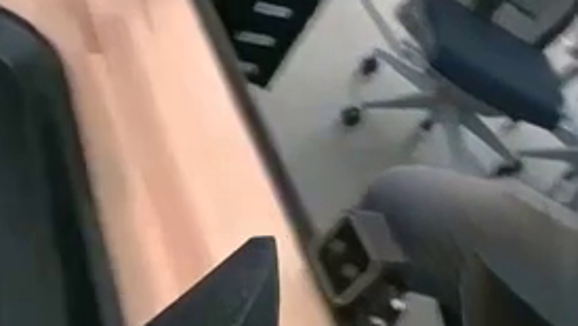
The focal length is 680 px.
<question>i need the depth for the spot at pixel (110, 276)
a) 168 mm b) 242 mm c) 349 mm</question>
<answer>c) 349 mm</answer>
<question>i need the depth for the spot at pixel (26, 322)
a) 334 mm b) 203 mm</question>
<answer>a) 334 mm</answer>
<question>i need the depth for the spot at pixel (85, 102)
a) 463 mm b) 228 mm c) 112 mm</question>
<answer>a) 463 mm</answer>
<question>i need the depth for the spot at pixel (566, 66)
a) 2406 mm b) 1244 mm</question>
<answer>a) 2406 mm</answer>
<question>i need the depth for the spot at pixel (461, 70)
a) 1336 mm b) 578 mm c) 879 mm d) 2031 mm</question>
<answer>d) 2031 mm</answer>
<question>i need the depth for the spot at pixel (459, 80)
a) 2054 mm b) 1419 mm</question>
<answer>a) 2054 mm</answer>
